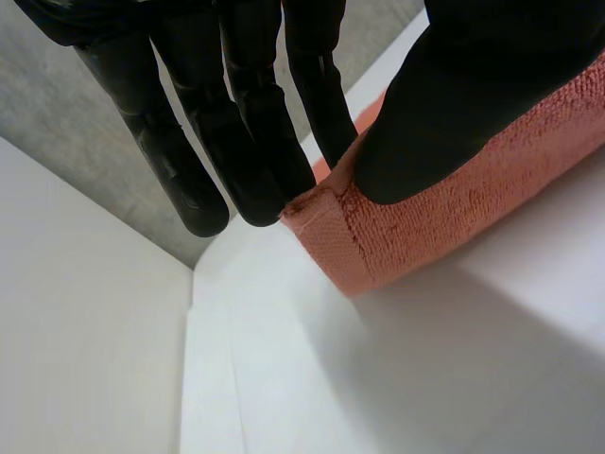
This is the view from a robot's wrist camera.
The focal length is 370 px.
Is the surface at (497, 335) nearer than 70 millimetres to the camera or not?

no

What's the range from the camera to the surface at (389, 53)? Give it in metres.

0.590 metres

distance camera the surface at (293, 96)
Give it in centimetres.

61.2 centimetres

